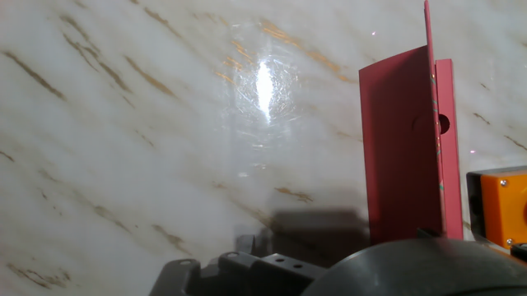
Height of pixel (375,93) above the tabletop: 24 mm
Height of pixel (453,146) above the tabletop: 28 mm
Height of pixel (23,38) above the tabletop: 0 mm
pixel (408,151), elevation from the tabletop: 70 mm
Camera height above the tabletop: 427 mm
